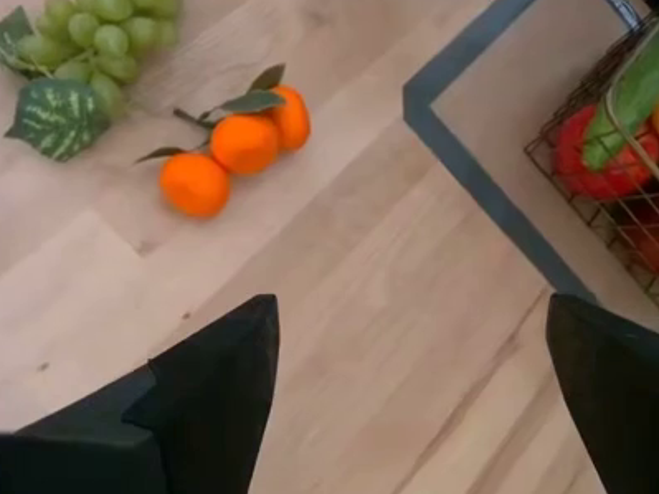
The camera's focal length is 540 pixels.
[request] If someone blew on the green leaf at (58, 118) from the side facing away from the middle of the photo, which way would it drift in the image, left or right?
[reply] right
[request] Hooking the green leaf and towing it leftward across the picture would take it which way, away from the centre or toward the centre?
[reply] away from the centre
